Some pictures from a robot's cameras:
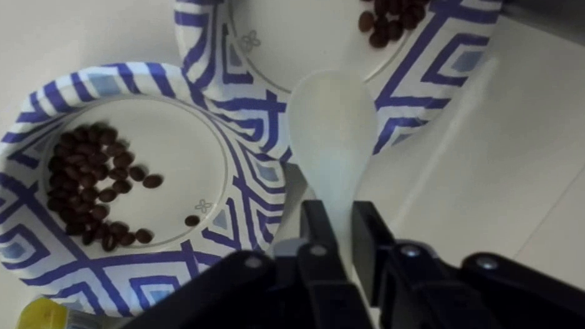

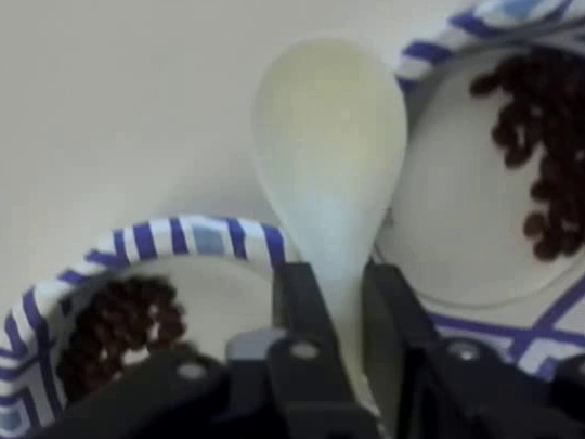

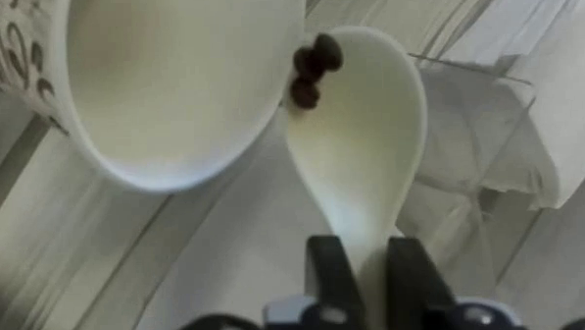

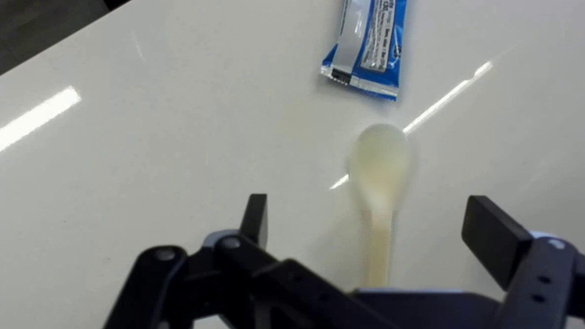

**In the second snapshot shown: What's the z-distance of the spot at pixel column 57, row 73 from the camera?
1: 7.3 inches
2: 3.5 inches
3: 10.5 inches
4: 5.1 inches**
3

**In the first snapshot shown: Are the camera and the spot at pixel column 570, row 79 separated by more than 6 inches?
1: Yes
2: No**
1

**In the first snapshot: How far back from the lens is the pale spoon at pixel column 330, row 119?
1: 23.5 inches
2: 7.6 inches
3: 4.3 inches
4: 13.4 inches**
2

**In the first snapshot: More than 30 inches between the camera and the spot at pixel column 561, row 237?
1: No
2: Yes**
1

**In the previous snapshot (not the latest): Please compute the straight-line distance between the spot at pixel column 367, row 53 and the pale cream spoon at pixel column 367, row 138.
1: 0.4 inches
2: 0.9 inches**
2

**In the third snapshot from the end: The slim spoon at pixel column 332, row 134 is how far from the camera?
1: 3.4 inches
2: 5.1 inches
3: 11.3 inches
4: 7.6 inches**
4

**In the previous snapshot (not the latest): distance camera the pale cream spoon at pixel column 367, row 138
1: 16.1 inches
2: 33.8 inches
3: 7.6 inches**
3

